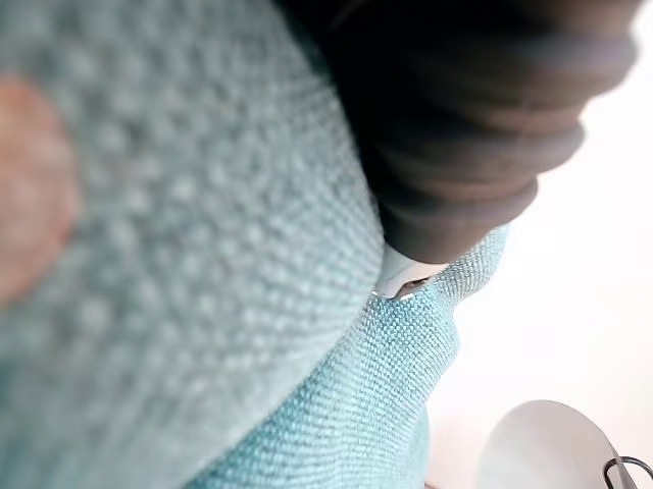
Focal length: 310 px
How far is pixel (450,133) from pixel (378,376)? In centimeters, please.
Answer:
7.1 cm.
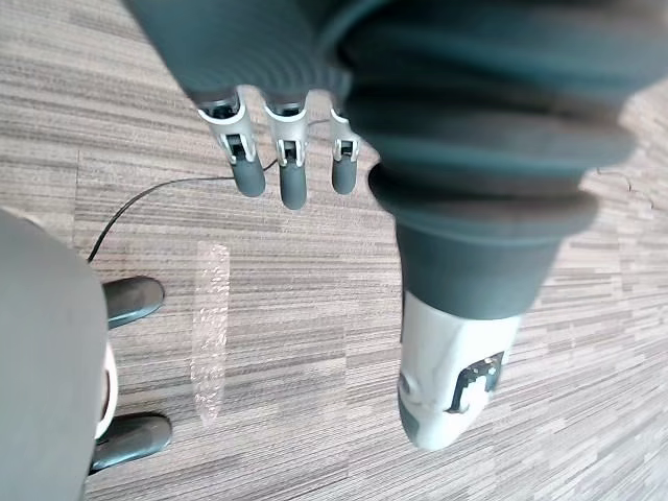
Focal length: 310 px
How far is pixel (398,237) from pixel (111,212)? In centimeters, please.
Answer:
59.5 cm.
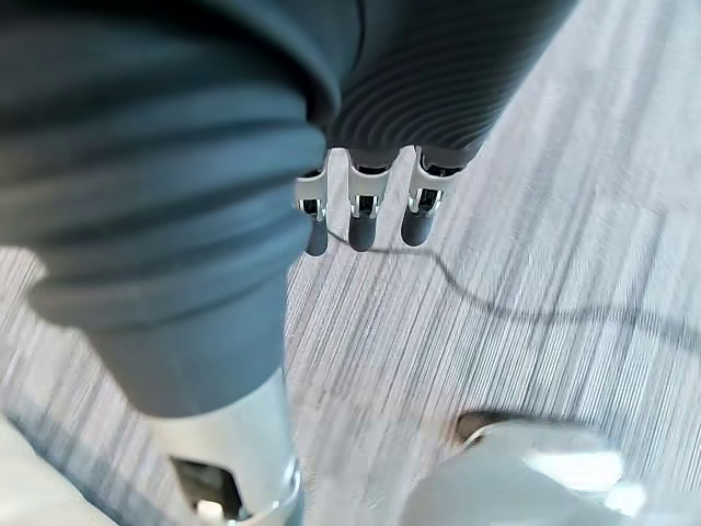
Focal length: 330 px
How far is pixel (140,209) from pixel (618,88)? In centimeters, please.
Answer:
73.5 cm.
